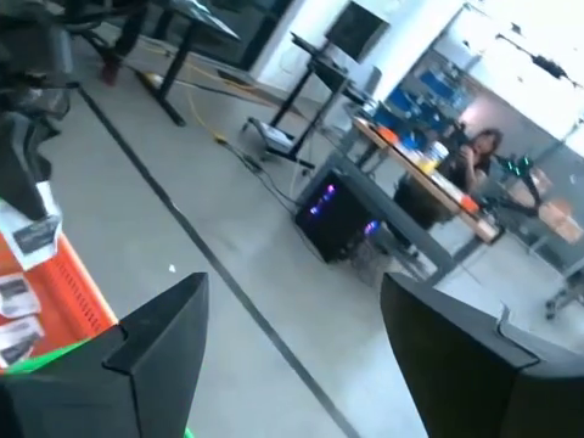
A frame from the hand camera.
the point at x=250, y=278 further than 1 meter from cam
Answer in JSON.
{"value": true}
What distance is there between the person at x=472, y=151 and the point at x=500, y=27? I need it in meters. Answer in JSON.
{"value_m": 2.02}
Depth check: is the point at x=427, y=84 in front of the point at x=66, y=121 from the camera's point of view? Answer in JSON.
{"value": false}
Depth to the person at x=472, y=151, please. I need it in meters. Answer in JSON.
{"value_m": 3.35}
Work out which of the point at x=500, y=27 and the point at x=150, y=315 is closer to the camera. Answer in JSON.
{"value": "point at x=150, y=315"}
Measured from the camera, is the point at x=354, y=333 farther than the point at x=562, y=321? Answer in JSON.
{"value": false}
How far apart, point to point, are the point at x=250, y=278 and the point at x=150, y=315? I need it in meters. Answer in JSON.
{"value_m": 2.13}
